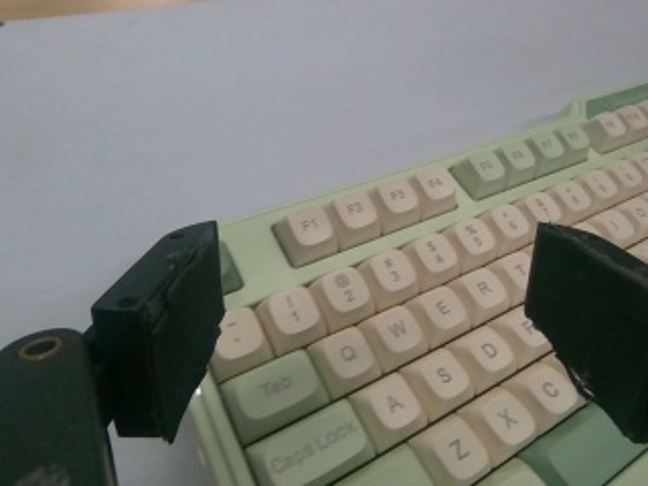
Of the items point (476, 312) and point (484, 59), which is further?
point (484, 59)

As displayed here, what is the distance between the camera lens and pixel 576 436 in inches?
5.04

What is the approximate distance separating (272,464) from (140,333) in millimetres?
65

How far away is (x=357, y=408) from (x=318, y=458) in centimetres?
1.8

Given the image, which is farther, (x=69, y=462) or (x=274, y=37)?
(x=274, y=37)

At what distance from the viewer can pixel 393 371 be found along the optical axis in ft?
0.447

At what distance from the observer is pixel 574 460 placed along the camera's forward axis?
12.4 centimetres

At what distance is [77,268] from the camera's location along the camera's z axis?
176 millimetres

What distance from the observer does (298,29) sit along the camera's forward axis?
1.041ft

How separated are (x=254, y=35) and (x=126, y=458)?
0.270 meters

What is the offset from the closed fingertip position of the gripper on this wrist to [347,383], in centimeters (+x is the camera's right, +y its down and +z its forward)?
(-0.5, 3.9, 1.7)

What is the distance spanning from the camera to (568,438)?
0.419 ft

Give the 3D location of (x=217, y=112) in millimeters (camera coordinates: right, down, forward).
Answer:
(-60, -73, 248)

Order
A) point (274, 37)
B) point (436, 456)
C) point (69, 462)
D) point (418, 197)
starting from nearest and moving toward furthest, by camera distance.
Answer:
1. point (69, 462)
2. point (436, 456)
3. point (418, 197)
4. point (274, 37)

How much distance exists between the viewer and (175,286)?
7.4 cm

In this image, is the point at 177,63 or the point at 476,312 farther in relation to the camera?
the point at 177,63

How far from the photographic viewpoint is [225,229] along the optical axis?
6.20 inches

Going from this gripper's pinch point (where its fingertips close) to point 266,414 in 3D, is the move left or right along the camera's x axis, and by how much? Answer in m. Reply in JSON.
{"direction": "left", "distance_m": 0.027}

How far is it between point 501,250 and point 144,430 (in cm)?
14.0

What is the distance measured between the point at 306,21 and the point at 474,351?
280 mm

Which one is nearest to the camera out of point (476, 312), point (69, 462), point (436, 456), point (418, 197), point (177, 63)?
point (69, 462)

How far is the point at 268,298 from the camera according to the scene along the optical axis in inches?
5.41

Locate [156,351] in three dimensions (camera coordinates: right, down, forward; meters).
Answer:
(-0.026, 0.017, 0.068)

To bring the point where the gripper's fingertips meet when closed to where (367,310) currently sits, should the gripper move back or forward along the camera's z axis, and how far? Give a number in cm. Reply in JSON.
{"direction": "forward", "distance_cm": 3.1}

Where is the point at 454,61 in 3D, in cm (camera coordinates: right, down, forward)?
(9.5, -13.1, 31.6)

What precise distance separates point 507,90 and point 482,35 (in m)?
0.076

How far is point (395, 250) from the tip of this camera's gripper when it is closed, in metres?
0.045
